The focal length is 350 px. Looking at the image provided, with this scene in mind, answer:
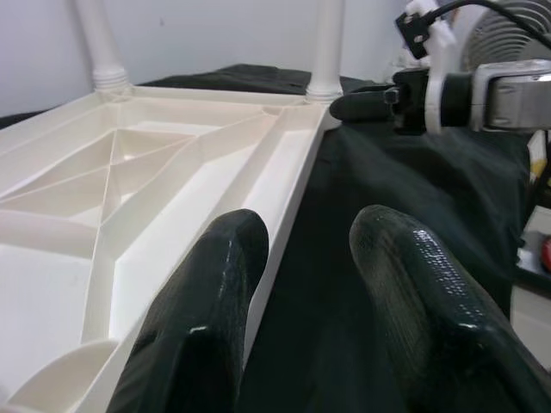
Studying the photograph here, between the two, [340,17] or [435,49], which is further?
[340,17]

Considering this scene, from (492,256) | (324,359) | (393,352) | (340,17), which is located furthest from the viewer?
(340,17)

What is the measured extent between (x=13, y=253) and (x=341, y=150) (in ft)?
1.082

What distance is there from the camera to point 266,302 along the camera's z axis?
236 mm

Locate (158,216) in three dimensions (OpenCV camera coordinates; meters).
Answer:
(-0.095, 0.008, 0.278)

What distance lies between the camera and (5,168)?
314mm

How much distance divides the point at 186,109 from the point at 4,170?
20.8 centimetres

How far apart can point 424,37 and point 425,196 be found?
0.142 meters

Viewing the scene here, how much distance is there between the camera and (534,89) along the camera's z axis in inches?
10.86

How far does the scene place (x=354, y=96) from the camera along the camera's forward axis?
38.5 centimetres

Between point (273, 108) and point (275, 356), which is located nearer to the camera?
point (275, 356)

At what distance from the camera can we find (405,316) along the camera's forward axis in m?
0.068

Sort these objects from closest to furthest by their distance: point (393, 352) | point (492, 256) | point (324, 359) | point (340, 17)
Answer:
point (393, 352) → point (324, 359) → point (492, 256) → point (340, 17)

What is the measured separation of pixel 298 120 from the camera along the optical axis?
0.431 metres

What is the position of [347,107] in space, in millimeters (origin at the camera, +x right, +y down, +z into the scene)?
(75, -109, 392)

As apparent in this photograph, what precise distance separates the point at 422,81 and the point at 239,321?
12.59 inches

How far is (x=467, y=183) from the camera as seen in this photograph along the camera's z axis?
1.177 ft

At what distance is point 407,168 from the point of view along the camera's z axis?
15.22 inches

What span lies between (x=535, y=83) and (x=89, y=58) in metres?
0.577

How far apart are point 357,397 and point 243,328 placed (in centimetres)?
14.0

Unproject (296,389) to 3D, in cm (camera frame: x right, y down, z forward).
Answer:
(0.9, 9.9, 19.1)

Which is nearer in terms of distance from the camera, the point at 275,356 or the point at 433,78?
the point at 275,356

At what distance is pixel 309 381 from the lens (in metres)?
0.194
